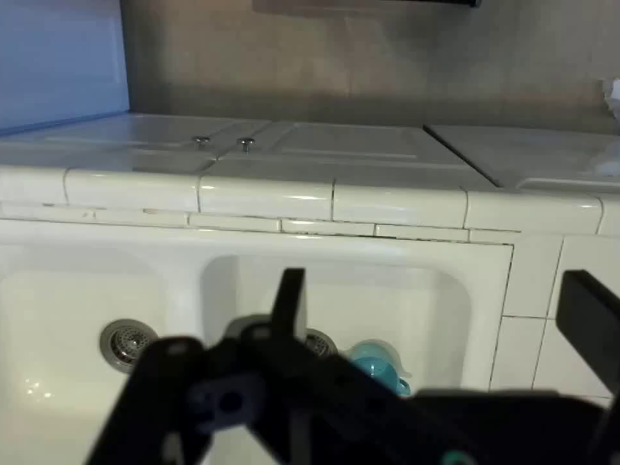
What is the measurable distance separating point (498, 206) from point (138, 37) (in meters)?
1.012

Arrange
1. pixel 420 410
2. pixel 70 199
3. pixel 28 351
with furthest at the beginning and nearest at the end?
1. pixel 28 351
2. pixel 70 199
3. pixel 420 410

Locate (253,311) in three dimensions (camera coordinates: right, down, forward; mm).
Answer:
(-97, 137, 831)

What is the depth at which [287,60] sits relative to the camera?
117.0 cm

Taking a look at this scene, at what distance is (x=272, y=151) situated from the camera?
0.778 meters

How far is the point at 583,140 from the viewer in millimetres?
997

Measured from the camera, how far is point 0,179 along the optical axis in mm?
593

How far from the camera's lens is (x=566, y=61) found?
108.7cm

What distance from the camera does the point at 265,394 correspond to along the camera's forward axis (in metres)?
0.116

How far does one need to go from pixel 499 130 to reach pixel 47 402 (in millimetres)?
1131

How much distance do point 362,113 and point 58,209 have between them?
2.564 ft

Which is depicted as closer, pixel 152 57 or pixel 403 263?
pixel 403 263

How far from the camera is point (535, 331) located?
1.914ft

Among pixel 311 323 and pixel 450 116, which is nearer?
pixel 311 323

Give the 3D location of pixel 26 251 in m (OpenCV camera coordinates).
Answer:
(-0.494, 0.034, 0.871)

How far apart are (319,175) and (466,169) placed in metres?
0.231

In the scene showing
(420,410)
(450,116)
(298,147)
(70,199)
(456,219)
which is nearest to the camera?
(420,410)

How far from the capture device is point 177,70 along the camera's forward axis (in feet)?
3.958

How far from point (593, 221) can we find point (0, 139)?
877 millimetres

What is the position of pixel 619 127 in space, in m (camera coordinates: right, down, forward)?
(0.766, -0.261, 1.122)

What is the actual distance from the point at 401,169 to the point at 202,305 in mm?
338

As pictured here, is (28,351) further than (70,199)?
Yes

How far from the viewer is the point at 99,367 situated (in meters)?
0.942
